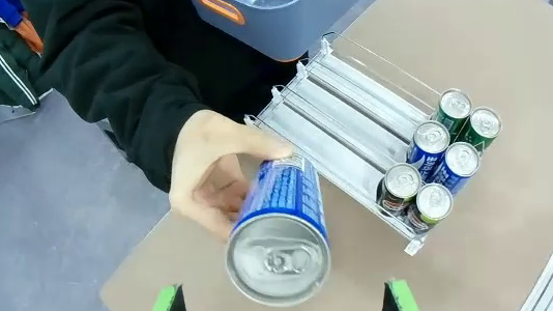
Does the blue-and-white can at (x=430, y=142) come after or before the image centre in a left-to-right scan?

after

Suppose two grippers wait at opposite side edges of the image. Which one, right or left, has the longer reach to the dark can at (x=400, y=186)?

left

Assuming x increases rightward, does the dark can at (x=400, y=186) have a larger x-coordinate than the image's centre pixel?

yes

